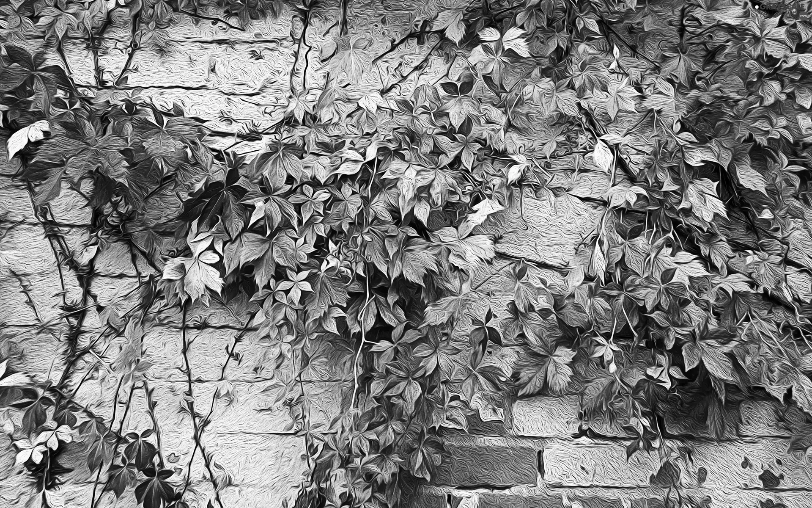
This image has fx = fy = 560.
Input: What's your best estimate of how long the ivy leaf at x=465, y=248 is? (Unit: millimetres) A rough figure will do.
Output: About 95 millimetres.
